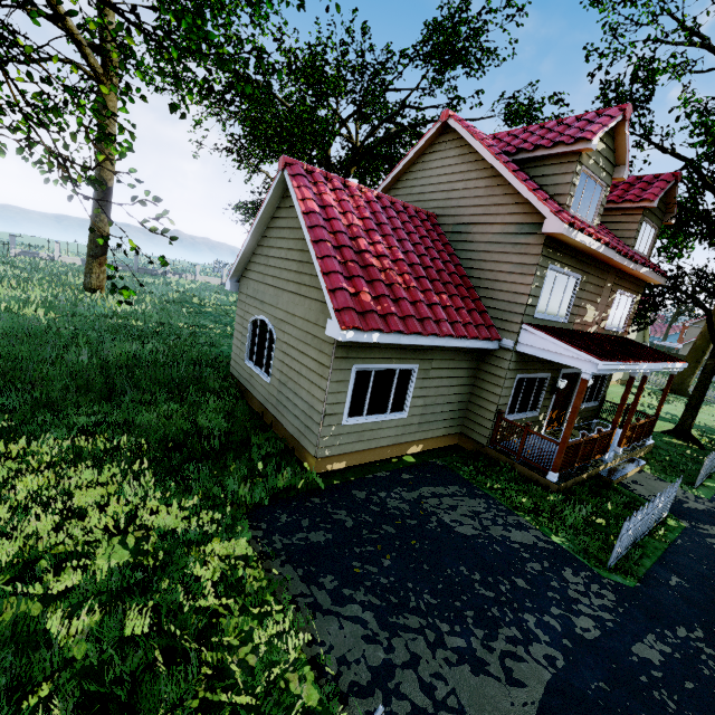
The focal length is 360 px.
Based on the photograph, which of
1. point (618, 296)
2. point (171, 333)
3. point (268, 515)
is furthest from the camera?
point (171, 333)

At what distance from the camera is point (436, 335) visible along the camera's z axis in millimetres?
8109

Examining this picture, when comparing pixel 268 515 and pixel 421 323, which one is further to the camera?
pixel 421 323

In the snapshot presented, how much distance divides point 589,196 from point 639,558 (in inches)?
341

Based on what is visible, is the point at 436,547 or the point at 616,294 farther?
the point at 616,294

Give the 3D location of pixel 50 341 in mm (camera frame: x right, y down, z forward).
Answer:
(-9979, -527, 11633)

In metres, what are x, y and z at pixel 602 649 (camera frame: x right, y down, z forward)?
(3.42, 4.07, 4.98)

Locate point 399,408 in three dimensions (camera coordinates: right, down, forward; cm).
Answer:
(104, 126, 886)

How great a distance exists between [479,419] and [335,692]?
25.2 ft

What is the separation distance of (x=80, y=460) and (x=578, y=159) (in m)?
12.5

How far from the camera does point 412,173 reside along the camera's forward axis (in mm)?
12406

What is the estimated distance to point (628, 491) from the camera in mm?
9859

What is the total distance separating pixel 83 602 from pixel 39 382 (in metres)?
6.54

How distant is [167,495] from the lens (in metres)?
6.06

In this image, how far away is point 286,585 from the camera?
184 inches

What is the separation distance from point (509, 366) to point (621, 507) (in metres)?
4.19

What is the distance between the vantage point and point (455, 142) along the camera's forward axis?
36.1 ft

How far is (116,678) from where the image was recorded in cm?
357

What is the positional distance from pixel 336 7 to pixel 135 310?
57.2 ft

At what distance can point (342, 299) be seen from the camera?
22.2ft

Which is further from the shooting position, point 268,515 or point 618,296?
point 618,296

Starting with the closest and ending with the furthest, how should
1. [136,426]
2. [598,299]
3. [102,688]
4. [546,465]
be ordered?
[102,688] → [136,426] → [546,465] → [598,299]

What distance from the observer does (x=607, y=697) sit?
4352mm
